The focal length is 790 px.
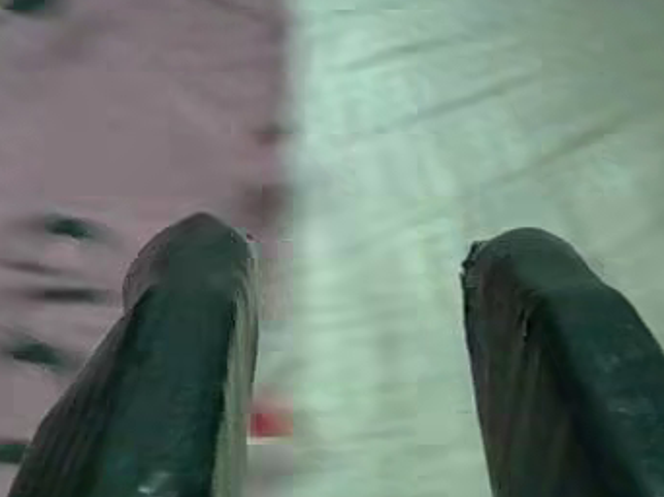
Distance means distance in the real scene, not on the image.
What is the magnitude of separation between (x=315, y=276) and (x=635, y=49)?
2.088 ft

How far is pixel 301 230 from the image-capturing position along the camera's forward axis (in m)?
0.456

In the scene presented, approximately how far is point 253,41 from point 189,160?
0.638 feet

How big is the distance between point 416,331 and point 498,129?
27.9 centimetres

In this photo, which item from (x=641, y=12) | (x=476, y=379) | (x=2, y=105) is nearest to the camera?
(x=476, y=379)

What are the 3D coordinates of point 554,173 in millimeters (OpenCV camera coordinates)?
(165, -56, 596)

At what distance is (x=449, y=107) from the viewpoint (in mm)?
644

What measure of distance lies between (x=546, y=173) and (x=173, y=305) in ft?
1.813

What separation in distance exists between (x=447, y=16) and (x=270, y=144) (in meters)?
0.434

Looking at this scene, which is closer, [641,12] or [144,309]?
[144,309]

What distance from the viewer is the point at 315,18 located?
74.0cm

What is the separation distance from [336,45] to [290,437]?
17.63 inches

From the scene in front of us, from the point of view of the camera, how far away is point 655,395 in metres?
0.065

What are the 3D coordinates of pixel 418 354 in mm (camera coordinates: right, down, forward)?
(42, 53, 397)

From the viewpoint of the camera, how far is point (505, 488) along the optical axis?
0.267 feet

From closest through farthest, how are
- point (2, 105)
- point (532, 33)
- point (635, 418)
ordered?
point (635, 418), point (2, 105), point (532, 33)

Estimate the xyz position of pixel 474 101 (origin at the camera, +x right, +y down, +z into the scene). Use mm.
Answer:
(120, -123, 668)

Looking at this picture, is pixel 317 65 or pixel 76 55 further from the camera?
pixel 317 65

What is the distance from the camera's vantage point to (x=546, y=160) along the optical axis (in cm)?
61.1

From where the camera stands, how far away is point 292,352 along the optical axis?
14.74 inches

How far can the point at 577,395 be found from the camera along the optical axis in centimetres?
6.5

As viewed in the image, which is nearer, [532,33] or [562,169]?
[562,169]

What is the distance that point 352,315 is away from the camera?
0.407 meters
